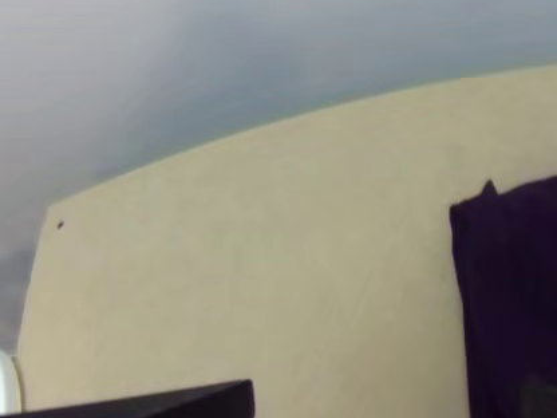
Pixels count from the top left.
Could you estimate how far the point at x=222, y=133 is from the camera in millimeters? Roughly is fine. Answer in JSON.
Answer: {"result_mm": 468}
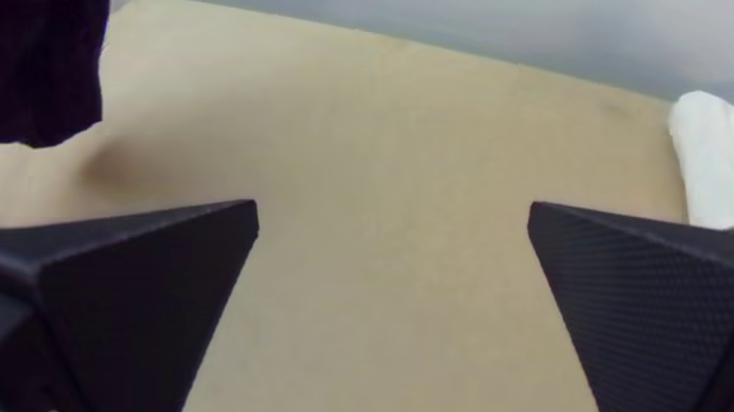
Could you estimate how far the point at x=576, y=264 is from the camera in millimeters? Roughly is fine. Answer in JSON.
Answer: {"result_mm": 85}
